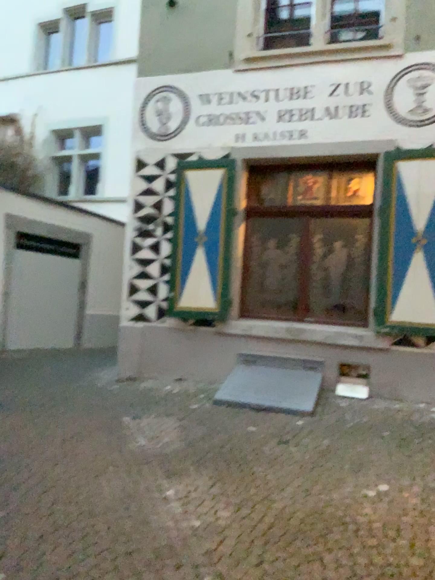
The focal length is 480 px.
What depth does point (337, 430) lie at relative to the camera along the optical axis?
4.18 m

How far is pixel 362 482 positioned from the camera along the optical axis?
10.3 feet

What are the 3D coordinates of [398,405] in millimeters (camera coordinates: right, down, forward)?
(1821, 1219, 4848)

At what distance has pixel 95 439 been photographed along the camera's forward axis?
3820mm

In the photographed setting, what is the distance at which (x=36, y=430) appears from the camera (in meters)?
3.84

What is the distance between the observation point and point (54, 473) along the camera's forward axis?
3.09 meters

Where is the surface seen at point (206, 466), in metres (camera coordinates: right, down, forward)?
(-0.07, 1.29, 3.42)

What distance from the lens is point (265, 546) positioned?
242 centimetres

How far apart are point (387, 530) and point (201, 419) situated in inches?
85.7

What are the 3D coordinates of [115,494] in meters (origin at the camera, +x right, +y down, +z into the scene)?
(-0.61, 1.26, 2.91)

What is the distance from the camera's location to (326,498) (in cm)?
294

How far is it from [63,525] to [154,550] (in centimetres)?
50

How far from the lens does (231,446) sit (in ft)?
12.5

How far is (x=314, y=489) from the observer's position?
3.06 meters
